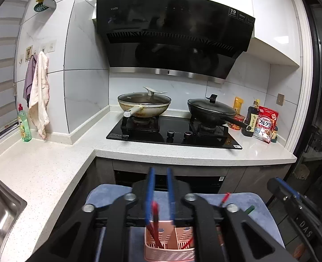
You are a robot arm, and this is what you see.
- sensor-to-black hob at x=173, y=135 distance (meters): 0.724
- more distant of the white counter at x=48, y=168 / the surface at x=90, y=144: surface at x=90, y=144
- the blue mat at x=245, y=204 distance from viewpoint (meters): 0.412
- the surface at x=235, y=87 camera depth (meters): 1.029
